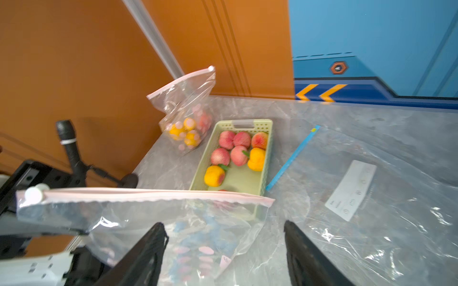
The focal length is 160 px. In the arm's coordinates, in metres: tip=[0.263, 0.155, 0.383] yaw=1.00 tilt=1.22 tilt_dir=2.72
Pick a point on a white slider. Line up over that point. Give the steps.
White slider: at (34, 195)
Where the gripper would land: (287, 276)
Error right in the image ≈ -0.200 m
Error up in the image ≈ 0.043 m
Image right, in the arm's axes = (cos(yaw), sin(yaw)) = (cos(1.00), sin(1.00)) = (0.540, 0.841)
Image up, in the arm's axes = (-sin(yaw), cos(yaw)) = (-0.841, 0.540)
Move = error right × image right + error up × image up = -0.200 × (0.540, 0.841) + 0.043 × (-0.841, 0.540) = (-0.144, -0.145) m
New position = tip + move = (0.263, 0.155) + (-0.144, -0.145) = (0.119, 0.010) m
Length of the move = √((-0.144)² + (-0.145)²) = 0.204 m
Lined up to begin with (within 0.02 m)? 0.204 ≥ 0.02, so no
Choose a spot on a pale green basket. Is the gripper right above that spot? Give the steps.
Pale green basket: at (269, 134)
Where the gripper would land: (287, 276)
Error right in the image ≈ 0.032 m, after correcting for the viewing angle (in raw pixels, the point is left of the landing spot)
Error up in the image ≈ 0.319 m
Image right, in the arm's axes = (cos(yaw), sin(yaw)) = (cos(1.00), sin(1.00)) = (0.540, 0.841)
Image up, in the arm's axes = (-sin(yaw), cos(yaw)) = (-0.841, 0.540)
Move = error right × image right + error up × image up = 0.032 × (0.540, 0.841) + 0.319 × (-0.841, 0.540) = (-0.251, 0.199) m
New position = tip + move = (0.263, 0.155) + (-0.251, 0.199) = (0.012, 0.354) m
Length of the move = √((-0.251)² + 0.199²) = 0.320 m
Lined up (within 0.02 m)? 0.320 ≥ 0.02, so no
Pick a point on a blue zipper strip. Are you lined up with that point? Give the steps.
Blue zipper strip: at (290, 160)
Where the gripper would land: (287, 276)
Error right in the image ≈ 0.072 m
Error up in the image ≈ 0.259 m
Image right, in the arm's axes = (cos(yaw), sin(yaw)) = (cos(1.00), sin(1.00)) = (0.540, 0.841)
Image up, in the arm's axes = (-sin(yaw), cos(yaw)) = (-0.841, 0.540)
Move = error right × image right + error up × image up = 0.072 × (0.540, 0.841) + 0.259 × (-0.841, 0.540) = (-0.179, 0.200) m
New position = tip + move = (0.263, 0.155) + (-0.179, 0.200) = (0.084, 0.355) m
Length of the move = √((-0.179)² + 0.200²) = 0.268 m
Lined up (within 0.02 m)? 0.268 ≥ 0.02, so no
